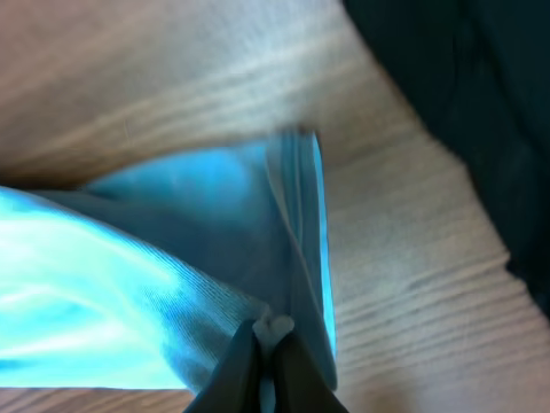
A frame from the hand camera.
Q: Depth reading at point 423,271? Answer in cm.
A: 23 cm
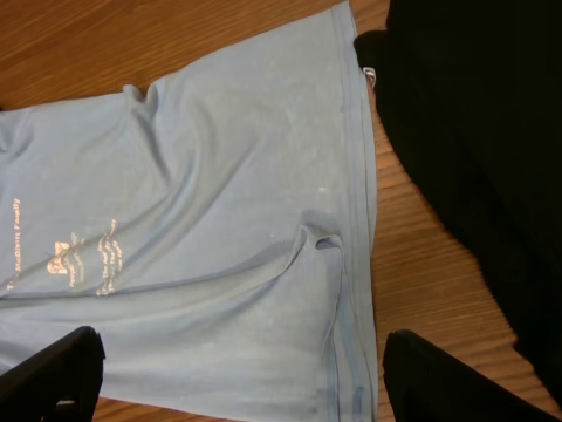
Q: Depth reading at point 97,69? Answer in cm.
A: 36 cm
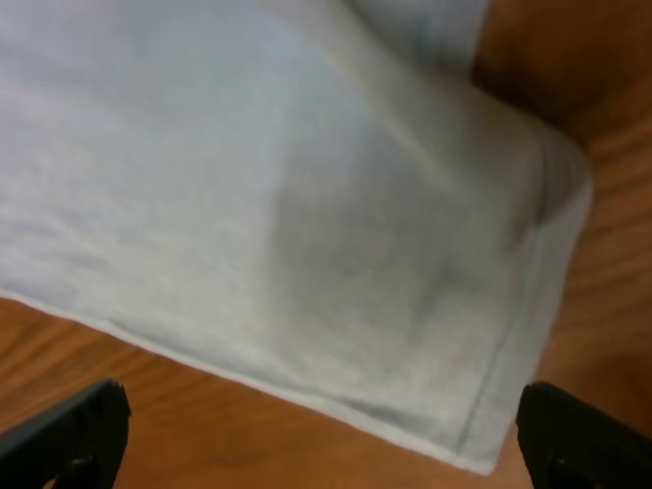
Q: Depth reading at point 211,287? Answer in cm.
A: 18 cm
